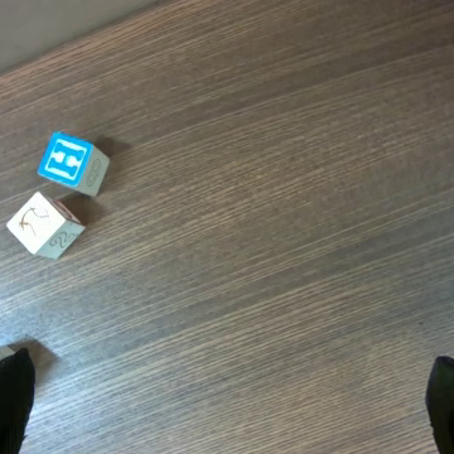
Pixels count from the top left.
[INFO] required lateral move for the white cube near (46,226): left
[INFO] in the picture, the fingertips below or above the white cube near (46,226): below
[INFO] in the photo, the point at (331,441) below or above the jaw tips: below
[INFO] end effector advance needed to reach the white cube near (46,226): 16.3 cm
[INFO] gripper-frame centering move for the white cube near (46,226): 11.9 cm to the left; 3.7 cm down
